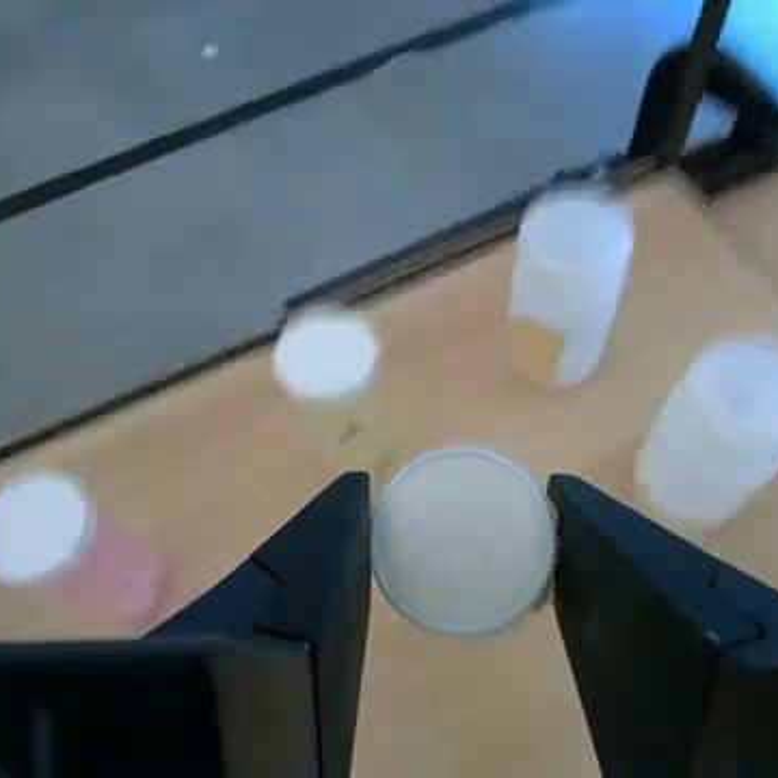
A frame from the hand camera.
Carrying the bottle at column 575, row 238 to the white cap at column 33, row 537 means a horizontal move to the left in the frame.
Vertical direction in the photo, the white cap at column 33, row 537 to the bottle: up.
